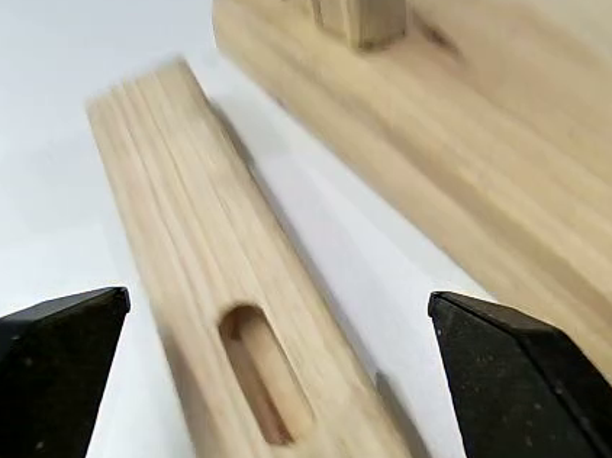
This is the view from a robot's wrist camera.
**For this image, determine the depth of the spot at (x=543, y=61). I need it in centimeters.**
Close to 15.0 centimeters.

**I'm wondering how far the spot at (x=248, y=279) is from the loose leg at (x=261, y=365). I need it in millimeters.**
About 22 millimeters apart.

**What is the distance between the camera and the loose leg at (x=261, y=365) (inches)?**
Around 4.0 inches.

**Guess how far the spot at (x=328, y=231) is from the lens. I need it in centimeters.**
That's 14.7 centimeters.

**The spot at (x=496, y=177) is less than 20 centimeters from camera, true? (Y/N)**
Y.

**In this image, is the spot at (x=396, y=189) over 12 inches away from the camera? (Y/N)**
N.

